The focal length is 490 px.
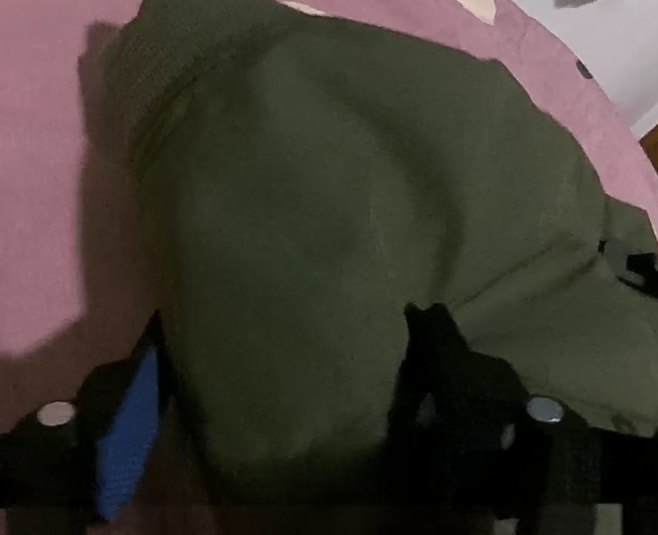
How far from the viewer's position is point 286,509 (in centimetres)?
8.7

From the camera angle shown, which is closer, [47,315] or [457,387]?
[457,387]

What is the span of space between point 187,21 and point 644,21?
56.85 inches

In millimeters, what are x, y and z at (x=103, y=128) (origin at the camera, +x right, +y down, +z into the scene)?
(-70, -42, 134)

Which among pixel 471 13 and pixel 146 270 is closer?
pixel 146 270

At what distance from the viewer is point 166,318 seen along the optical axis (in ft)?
0.35

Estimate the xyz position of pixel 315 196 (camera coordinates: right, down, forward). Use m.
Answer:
(-0.003, -0.016, 0.107)

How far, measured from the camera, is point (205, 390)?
0.10 meters

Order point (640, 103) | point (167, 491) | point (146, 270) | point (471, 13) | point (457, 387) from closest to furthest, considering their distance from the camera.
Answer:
point (457, 387) < point (167, 491) < point (146, 270) < point (471, 13) < point (640, 103)

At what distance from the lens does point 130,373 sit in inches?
3.48

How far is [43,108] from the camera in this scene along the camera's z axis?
12.2 cm

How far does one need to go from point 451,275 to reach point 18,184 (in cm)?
11.8

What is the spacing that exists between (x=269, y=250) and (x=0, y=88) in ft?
0.33

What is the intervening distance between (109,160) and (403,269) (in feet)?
0.30

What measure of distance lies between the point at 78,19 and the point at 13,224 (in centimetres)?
8.7

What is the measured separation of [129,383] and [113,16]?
0.14 meters

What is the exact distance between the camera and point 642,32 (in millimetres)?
1074

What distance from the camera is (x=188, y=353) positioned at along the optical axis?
0.10 meters

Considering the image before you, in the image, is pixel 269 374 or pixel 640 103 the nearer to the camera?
pixel 269 374

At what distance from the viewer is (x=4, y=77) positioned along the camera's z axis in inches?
4.57

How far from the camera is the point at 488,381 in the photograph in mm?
85

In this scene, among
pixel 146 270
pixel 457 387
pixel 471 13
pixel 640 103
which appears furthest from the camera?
pixel 640 103

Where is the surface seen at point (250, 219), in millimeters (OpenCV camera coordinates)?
(-17, -10, 104)
